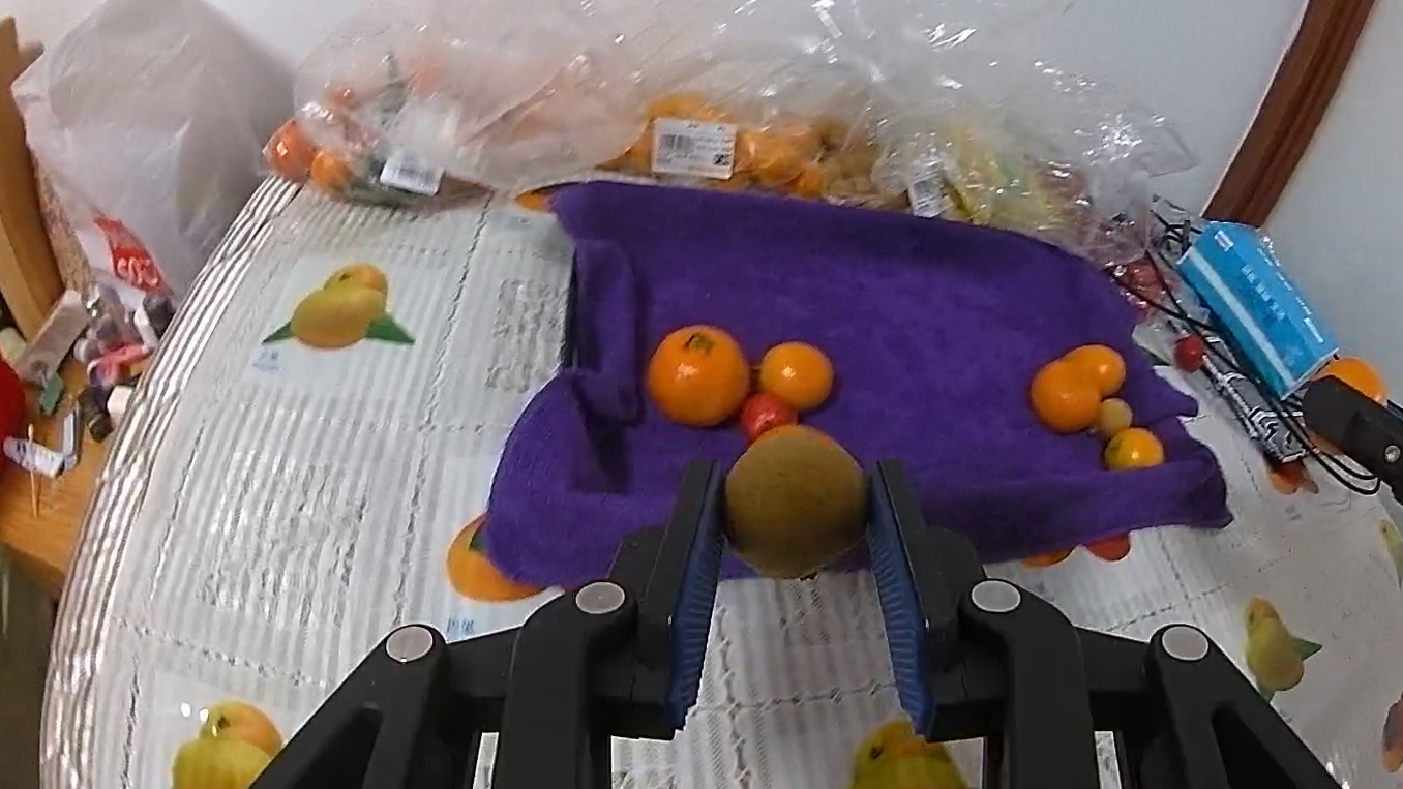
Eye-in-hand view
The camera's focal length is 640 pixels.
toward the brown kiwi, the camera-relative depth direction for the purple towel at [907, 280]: closer
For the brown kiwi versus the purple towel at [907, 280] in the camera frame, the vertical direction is down.
